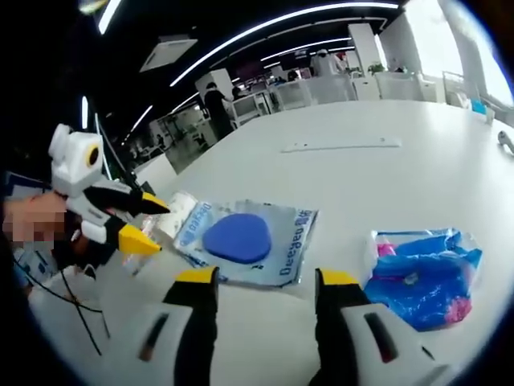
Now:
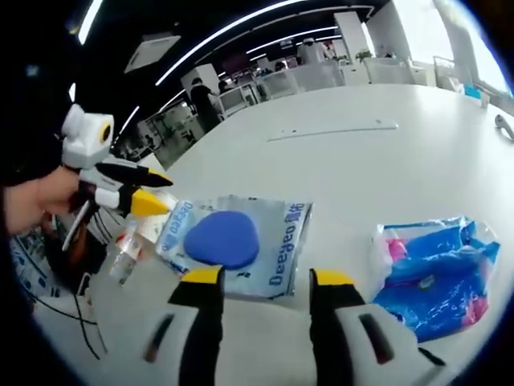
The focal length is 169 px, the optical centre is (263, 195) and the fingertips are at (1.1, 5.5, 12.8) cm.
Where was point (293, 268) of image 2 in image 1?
[300, 261]
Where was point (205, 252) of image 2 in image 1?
[222, 248]
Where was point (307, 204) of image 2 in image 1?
[314, 211]
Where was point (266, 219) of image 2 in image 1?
[278, 221]
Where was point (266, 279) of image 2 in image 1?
[277, 270]
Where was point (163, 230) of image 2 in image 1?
[182, 227]
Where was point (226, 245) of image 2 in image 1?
[242, 243]
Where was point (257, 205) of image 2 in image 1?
[270, 210]
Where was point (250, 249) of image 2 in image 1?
[263, 246]
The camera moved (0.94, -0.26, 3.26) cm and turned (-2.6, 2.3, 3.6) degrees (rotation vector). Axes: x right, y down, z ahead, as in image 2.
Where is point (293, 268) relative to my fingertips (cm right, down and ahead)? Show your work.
Same point in image 1: (300, 261)
Lens distortion: small
With the camera's turn undone = (300, 261) rotated by (2.6, -2.3, -3.6) degrees = (296, 250)
Parallax in y = 250 − 268 = -18 px
Pixels from centre = 250 − 195 = 55 px
Depth = (focal length × move down − pixels from centre × move ahead) ÷ parallax = (169 × (-0.26) − 55 × 3.26) ÷ (-18) = (-43.94 − 179.3) ÷ (-18) = -223.24 ÷ (-18) = 12.4 cm
Right of the camera ≈ 2.4 cm
Down from the camera ≈ 5.8 cm
From the fingertips = (right, down, depth) − fingertips = (2.4, 5.8, 12.4) − (1.1, 5.5, 12.8) = (1.3, 0.3, -0.4) cm
Between the fingers? yes
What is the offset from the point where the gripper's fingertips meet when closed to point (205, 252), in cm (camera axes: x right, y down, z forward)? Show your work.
Same point in image 1: (222, 248)
Lens distortion: too large to triangulate
Estimated depth ≈ 18.1 cm
Right of the camera ≈ -6.9 cm
Down from the camera ≈ 6.7 cm
From the fingertips = (right, down, depth) − fingertips = (-6.9, 6.7, 18.1) − (1.1, 5.5, 12.8) = (-8.0, 1.2, 5.3) cm
Between the fingers? no
